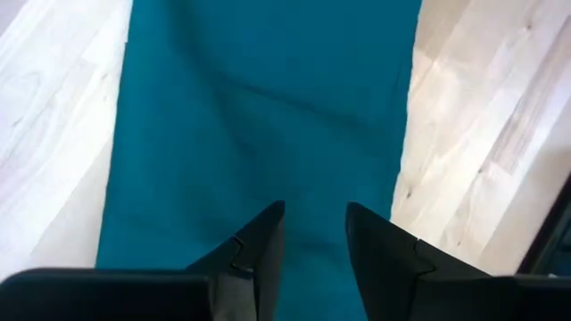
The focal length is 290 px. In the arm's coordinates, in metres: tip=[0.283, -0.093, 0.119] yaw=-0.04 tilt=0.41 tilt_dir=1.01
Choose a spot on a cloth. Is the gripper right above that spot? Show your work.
Cloth: pixel (262, 108)
Going straight down, the gripper lands at: (268, 187)
Offset right in the picture ≈ -0.004 m
Offset up in the picture ≈ 0.065 m
Picture right, in the arm's axes = (cos(yaw), sin(yaw)) = (cos(-0.04), sin(-0.04)) = (0.999, -0.040)
Picture up, in the arm's axes = (-sin(yaw), cos(yaw)) = (0.040, 0.999)
Move = offset right · picture right + offset up · picture up = -0.004 · (0.999, -0.040) + 0.065 · (0.040, 0.999) = (-0.001, 0.065) m
New position = tip + move = (0.283, -0.093) + (-0.001, 0.065) = (0.282, -0.028) m
Length of the move = √((-0.001)² + 0.065²) = 0.065 m
Lined up (within 0.02 m)? 0.065 ≥ 0.02, so no
